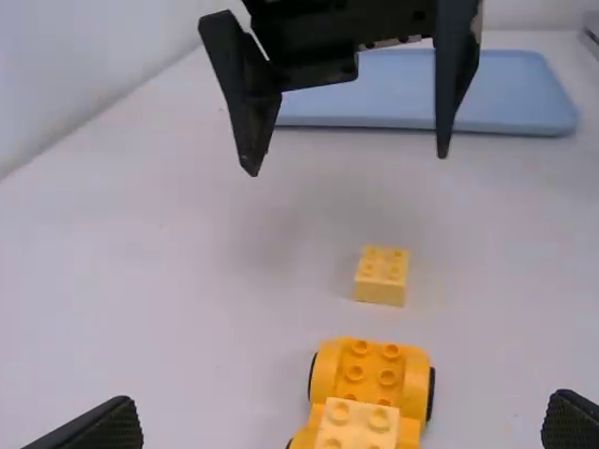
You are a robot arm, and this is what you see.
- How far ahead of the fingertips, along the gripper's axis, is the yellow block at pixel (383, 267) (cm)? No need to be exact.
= 17
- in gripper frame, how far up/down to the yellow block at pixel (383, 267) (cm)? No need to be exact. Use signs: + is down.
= 5
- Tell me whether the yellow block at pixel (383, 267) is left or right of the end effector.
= right
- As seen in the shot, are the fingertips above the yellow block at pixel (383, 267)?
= no
